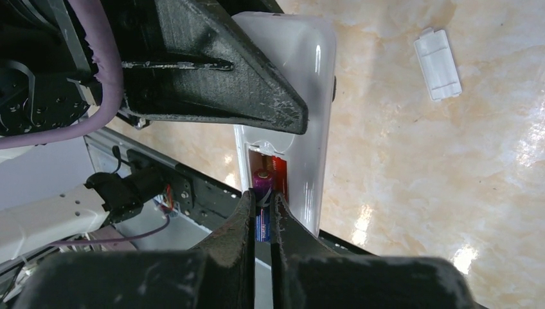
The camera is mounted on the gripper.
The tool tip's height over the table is eighteen centimetres.
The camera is twenty-eight centimetres above the table.
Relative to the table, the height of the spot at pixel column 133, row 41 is twenty-one centimetres.
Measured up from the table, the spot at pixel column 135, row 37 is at twenty-one centimetres.
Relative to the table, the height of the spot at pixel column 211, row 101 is twenty centimetres.
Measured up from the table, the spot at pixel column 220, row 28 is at twenty centimetres.
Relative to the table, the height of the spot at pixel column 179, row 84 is twenty centimetres.
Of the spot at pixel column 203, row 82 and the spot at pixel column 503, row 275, the spot at pixel column 203, row 82 is higher.
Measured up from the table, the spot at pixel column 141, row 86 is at twenty-one centimetres.
